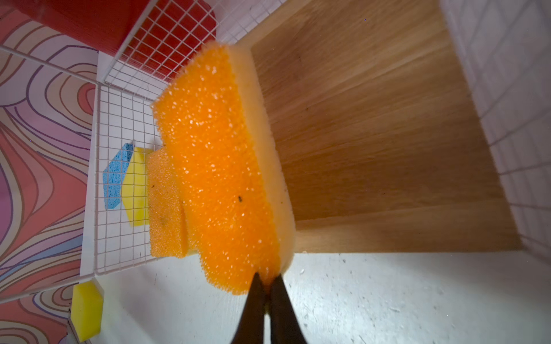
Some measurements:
Q: Report the depth value at pixel (46, 272). Report lengths in inches.
A: 19.4
Q: Of pixel (424, 300) and pixel (300, 59), which lies nearer to the camera?
A: pixel (424, 300)
Q: How distant is pixel (46, 272) from pixel (300, 59) in inches?
A: 29.7
